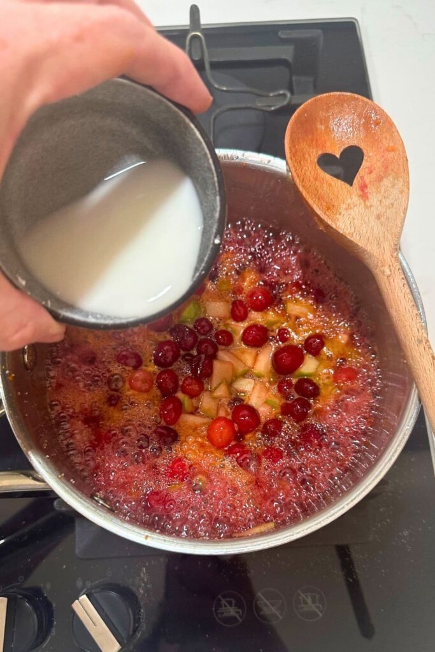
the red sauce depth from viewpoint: 34.2 centimeters
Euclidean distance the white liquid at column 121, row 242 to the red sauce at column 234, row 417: 11.2 centimeters
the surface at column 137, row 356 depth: 35.5 centimeters
